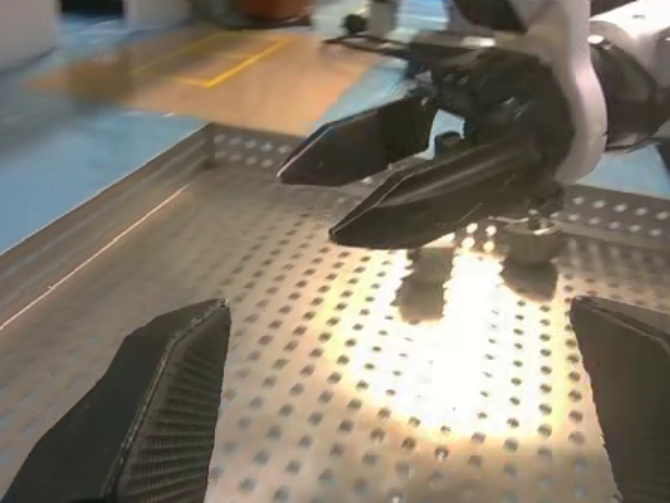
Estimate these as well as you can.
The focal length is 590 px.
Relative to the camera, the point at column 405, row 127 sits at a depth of 0.241 m.
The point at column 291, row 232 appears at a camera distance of 0.421 m.
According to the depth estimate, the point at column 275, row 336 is 0.321 m from the camera.
